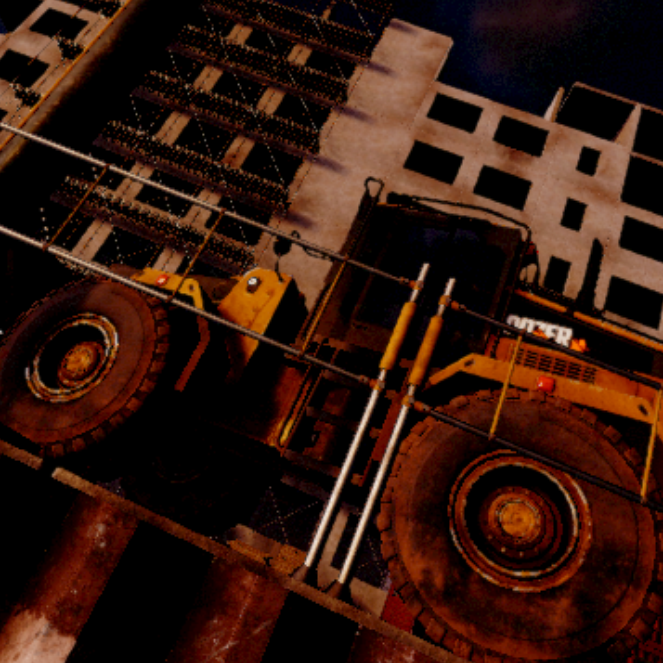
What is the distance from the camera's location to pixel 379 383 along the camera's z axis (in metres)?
2.43

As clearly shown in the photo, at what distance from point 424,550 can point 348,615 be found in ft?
7.16

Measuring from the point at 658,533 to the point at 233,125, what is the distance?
32.3 metres

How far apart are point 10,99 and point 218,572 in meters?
37.7

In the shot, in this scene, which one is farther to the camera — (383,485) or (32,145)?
(32,145)

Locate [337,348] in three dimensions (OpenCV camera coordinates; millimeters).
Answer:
(45, 135, 5498)

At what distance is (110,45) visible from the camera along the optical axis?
356 cm

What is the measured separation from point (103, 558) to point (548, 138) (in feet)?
120

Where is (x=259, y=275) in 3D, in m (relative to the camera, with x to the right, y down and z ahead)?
(-0.81, -0.64, 6.53)

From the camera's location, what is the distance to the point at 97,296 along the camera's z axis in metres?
5.82

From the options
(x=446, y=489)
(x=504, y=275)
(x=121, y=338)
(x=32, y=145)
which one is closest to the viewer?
(x=32, y=145)

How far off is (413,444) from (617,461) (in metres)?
1.39

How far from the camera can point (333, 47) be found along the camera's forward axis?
35.2m

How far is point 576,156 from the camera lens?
110 feet

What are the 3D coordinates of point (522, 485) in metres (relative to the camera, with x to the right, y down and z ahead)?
(1.37, 1.09, 4.37)

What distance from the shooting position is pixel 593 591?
149 inches

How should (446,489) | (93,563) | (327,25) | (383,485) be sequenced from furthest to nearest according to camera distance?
1. (327,25)
2. (446,489)
3. (383,485)
4. (93,563)

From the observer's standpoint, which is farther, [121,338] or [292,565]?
[292,565]

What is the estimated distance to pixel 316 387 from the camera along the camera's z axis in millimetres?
5235

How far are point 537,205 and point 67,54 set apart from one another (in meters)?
27.8

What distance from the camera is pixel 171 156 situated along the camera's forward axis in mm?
30576

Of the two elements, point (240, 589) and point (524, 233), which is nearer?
point (240, 589)

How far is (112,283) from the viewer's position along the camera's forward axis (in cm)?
589
